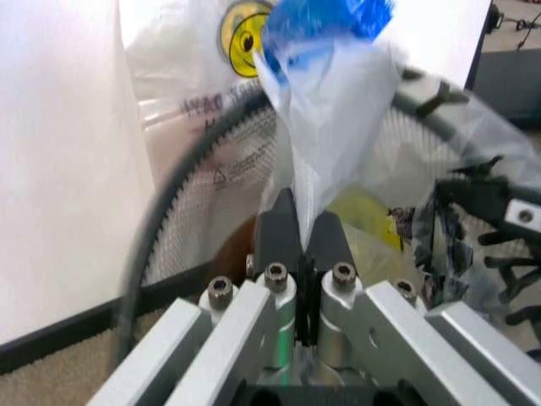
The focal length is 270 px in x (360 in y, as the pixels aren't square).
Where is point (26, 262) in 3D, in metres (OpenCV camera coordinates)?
(-0.369, 0.066, 0.414)

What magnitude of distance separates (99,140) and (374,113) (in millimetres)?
374

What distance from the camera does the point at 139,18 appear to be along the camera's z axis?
29.9 cm

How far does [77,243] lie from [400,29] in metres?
0.611

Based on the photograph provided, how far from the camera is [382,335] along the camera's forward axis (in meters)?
0.072

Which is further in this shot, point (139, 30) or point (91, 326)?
point (91, 326)

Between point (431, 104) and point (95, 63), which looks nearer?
point (431, 104)

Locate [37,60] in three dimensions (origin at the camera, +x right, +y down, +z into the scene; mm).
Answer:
(-270, -127, 318)

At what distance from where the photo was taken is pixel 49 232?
0.408m

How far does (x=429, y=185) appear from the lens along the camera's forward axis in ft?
0.580

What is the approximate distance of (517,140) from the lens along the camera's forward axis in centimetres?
15.7

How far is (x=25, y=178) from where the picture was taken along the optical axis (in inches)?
14.37

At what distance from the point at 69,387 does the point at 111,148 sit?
0.315 m

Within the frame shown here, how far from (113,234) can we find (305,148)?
426mm

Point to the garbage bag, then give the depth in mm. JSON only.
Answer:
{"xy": [325, 126], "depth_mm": 127}

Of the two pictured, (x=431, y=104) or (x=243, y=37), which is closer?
(x=431, y=104)

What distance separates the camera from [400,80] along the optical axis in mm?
160

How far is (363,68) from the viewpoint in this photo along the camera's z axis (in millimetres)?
144
